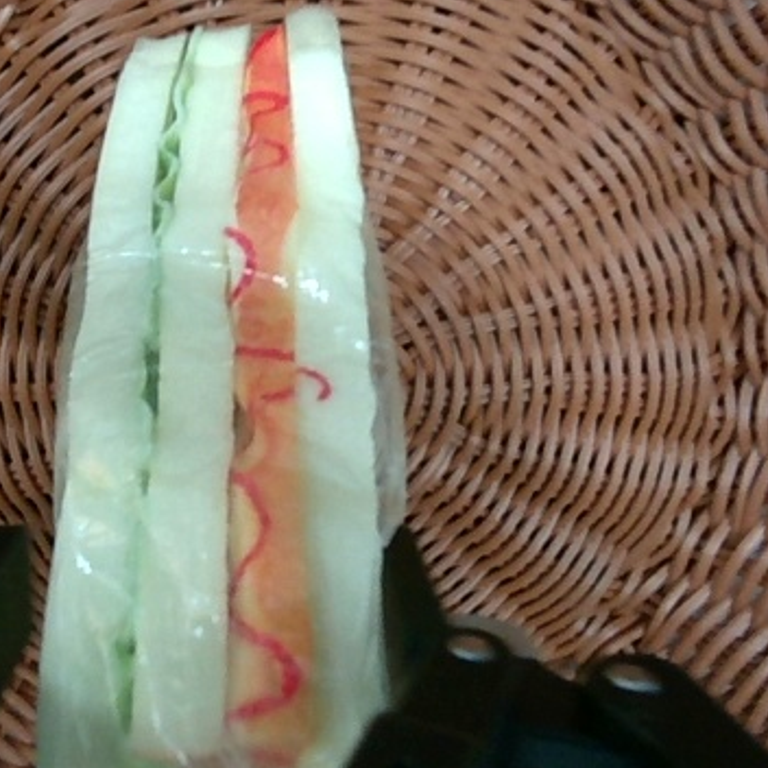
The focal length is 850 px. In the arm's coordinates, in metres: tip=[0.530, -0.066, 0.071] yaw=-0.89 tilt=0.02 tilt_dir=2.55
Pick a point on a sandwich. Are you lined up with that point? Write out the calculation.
Sandwich: pixel (219, 498)
Where the gripper would land: (207, 561)
Gap right in the picture: about 0.006 m
Gap up in the picture: about 0.031 m
Picture right, in the arm's axes = (cos(yaw), sin(yaw)) = (cos(-0.89), sin(-0.89)) = (0.629, -0.777)
Picture up, in the arm's axes = (-sin(yaw), cos(yaw)) = (0.777, 0.629)
Move = gap right * picture right + gap up * picture up = 0.006 * (0.629, -0.777) + 0.031 * (0.777, 0.629) = (0.028, 0.015) m
Goal = tip + move = (0.530, -0.066) + (0.028, 0.015) = (0.558, -0.051) m
Distance to move = sqrt(0.028^2 + 0.015^2) = 0.032 m
Lined up (within 0.02 m)? 0.032 >= 0.02, so no
